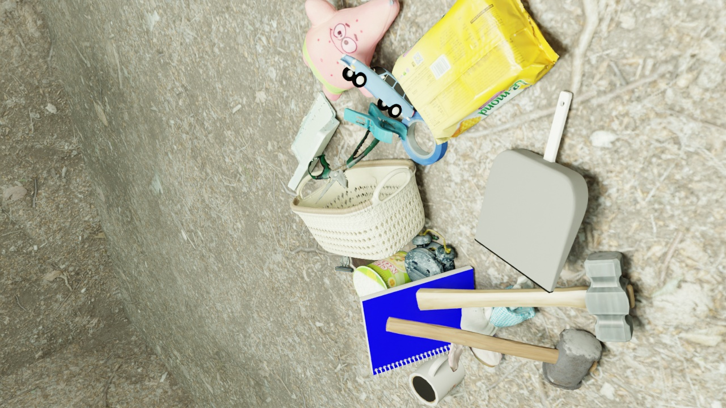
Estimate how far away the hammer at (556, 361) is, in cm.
81.6
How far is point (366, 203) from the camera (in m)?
0.891
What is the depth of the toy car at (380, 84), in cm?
84.0
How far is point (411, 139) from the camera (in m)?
0.880
